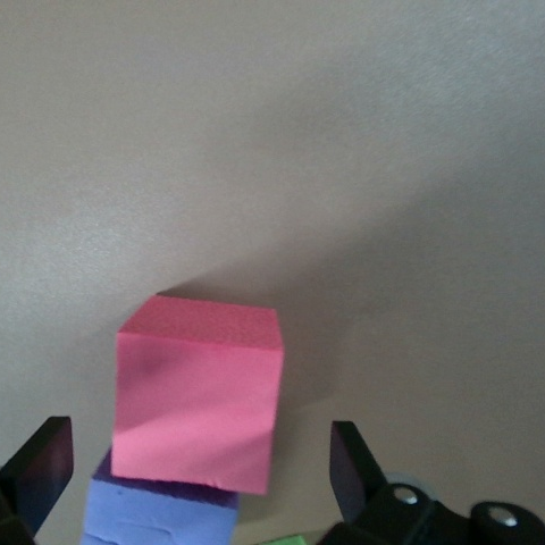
1. The blue-violet block at (x=165, y=517) sits on which side of the fingers, left or right?
left
2. Looking at this photo, what's the depth of the blue-violet block at (x=165, y=517), in meters?
0.173
3. What left-right and up-down translation of the end effector aligns it with the red block at (x=199, y=392), leaving depth alone, in meters?
left 0.001; up 0.020
4. how about the blue-violet block at (x=165, y=517), up or down from the gripper axis in the gripper cam?
down
5. what depth is the red block at (x=199, y=392) at
I need it in meters.
0.161
